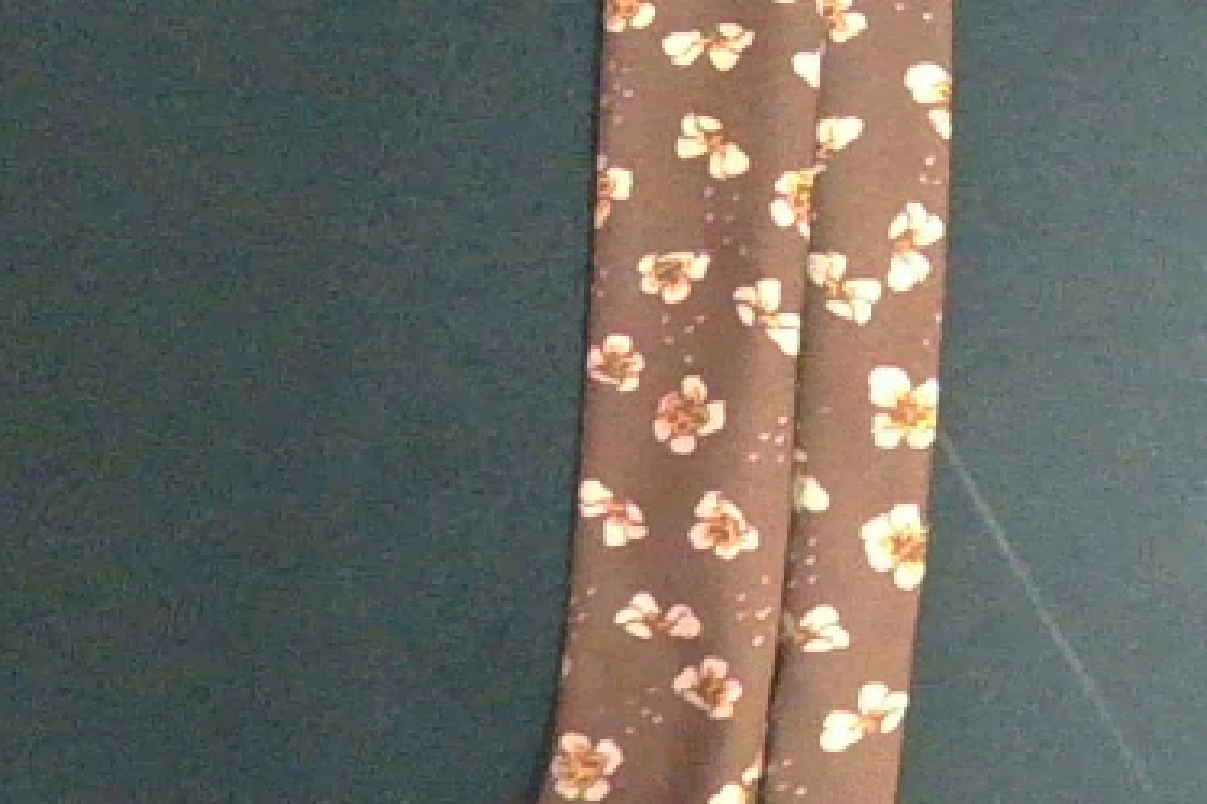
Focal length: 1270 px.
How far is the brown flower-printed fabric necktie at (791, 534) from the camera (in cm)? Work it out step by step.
Actual size ≈ 4.9 cm
Endpoints: (579, 510), (923, 549)
Size in the image = √((923 - 579)² + (549 - 510)²) = 346 px
Distance = focal length × actual size / size in the image = 1270 × 4.9 / 346 = 18.0 cm
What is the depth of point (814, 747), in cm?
17.8
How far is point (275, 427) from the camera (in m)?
0.203
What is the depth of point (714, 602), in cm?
17.8
